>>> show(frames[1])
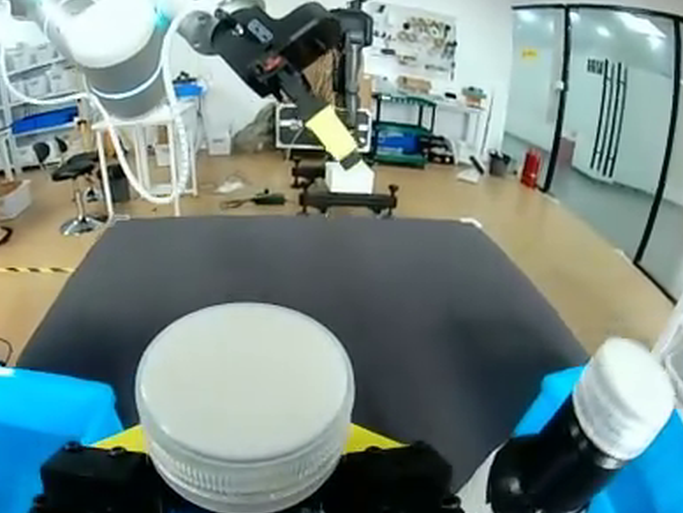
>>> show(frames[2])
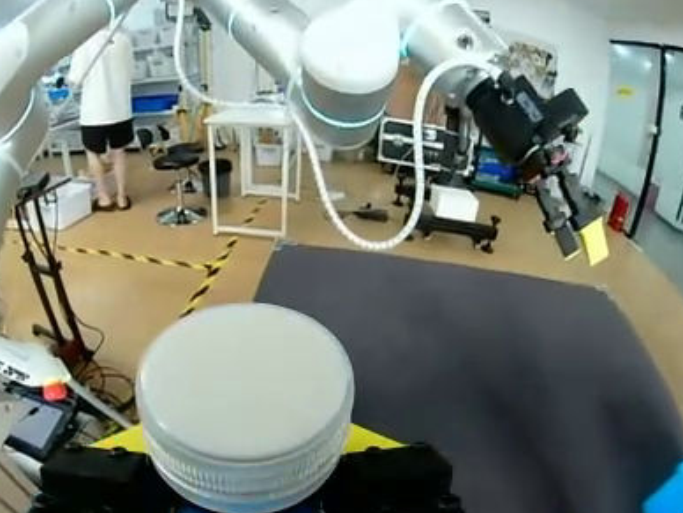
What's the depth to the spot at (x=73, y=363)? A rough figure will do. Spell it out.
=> one hundred nine centimetres
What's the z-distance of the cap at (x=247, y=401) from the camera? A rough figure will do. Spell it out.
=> seven centimetres
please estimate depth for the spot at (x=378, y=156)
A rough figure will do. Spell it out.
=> three hundred sixty-two centimetres
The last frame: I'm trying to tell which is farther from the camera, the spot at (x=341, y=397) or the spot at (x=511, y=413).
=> the spot at (x=511, y=413)
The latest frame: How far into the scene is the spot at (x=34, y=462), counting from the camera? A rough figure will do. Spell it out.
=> fifty-one centimetres
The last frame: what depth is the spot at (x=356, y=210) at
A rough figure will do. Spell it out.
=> two hundred seventy-three centimetres
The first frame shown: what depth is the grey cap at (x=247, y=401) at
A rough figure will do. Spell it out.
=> seven centimetres
